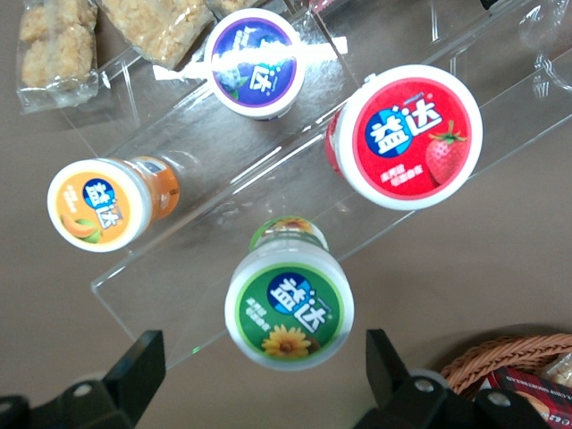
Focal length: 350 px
(1) Which way is the red-lidded canister seen at x=408, y=136 from the gripper, left or right? Tell me briefly.
Solution: Easy: right.
(2) Which way, up or down in its own camera frame, should the end effector shift to point directly at the red-lidded canister seen at x=408, y=136? Answer in a sentence.
Solution: Head up to aim at the red-lidded canister seen at x=408, y=136.
(3) What's the distance from my viewpoint to the green gum seen at x=288, y=308? Tell me briefly.
Solution: Roughly 5.6 inches from the viewpoint.
